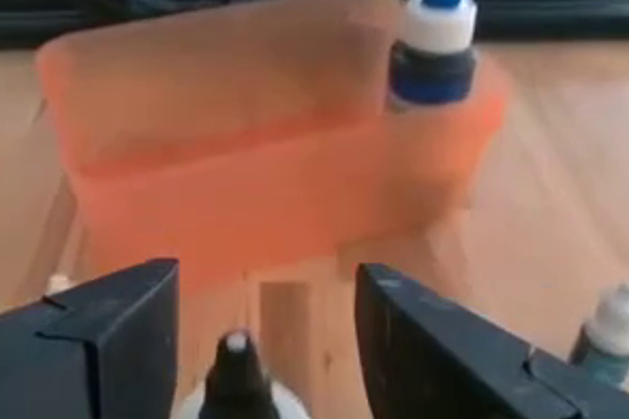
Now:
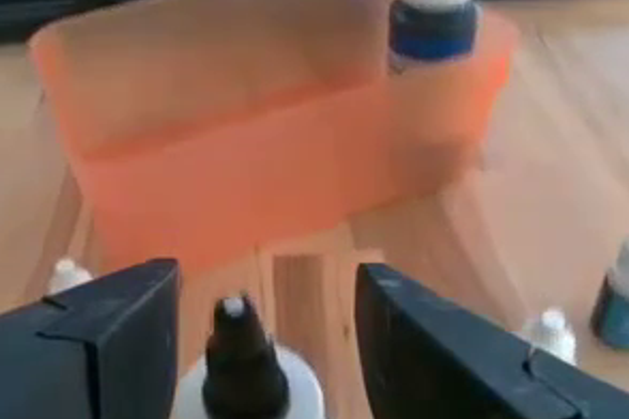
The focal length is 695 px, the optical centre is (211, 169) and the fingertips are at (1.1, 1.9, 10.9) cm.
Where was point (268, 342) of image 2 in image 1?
[265, 380]
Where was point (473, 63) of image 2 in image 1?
[468, 108]
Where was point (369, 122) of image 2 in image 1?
[363, 159]
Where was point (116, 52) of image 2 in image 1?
[121, 71]
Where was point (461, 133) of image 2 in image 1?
[451, 175]
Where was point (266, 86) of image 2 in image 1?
[264, 116]
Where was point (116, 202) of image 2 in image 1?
[110, 219]
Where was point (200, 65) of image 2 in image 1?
[200, 88]
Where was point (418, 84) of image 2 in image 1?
[413, 125]
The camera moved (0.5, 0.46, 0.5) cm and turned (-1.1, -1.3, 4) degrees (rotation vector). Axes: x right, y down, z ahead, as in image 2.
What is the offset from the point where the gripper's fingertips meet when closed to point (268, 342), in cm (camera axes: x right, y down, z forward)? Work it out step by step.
In image 1: (265, 380)
Lens distortion: small
Corrected for the turn = (265, 380) rotated by (1.1, 1.3, -4) degrees = (295, 361)
Shift in x = 295 - 268 = 27 px
Pixels from centre = 295 - 211 = 84 px
Depth = (focal length * move right - pixels from centre * move ahead) / shift = (695 * 0.5 - 84 * 0.5) / 27 = (347.5 - 42) / 27 = 305.5 / 27 = 11.3 cm
Right of the camera = (x - centre x) * depth / focal length = (268 - 211) * 11.3 / 695 = 0.9 cm
Down from the camera = (y - centre y) * depth / focal length = (342 - 169) * 11.3 / 695 = 2.8 cm
From the fingertips = (right, down, depth) - fingertips = (0.9, 2.8, 11.3) - (1.1, 1.9, 10.9) = (-0.2, 0.9, 0.4) cm
Between the fingers? maybe
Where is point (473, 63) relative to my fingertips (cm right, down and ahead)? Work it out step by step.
In image 1: (468, 108)
Lens distortion: small, but the parallax is too slight for a reliable depth
Depth by eye: about 26.5 cm
Right of the camera = (x - centre x) * depth / focal length = (473 - 211) * 26.5 / 695 = 10.0 cm
Down from the camera = (y - centre y) * depth / focal length = (63 - 169) * 26.5 / 695 = -4.0 cm
From the fingertips = (right, down, depth) - fingertips = (10.0, -4.0, 26.5) - (1.1, 1.9, 10.9) = (8.9, -5.9, 15.6) cm
Between the fingers? no
